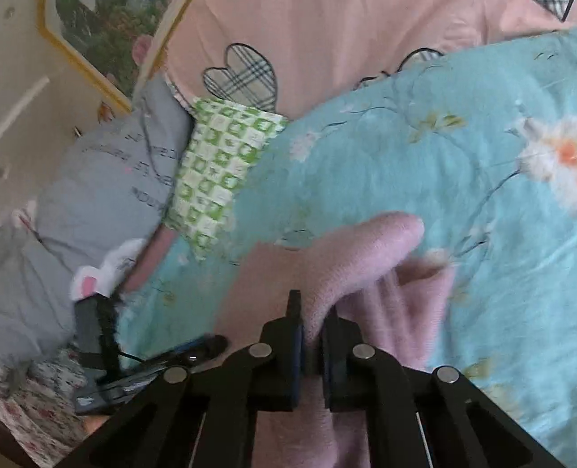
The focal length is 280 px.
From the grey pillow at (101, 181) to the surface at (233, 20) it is 46.2cm.
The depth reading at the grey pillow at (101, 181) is 54.2cm.
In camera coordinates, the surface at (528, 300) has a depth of 13.8cm.
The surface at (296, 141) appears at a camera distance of 48.2cm.
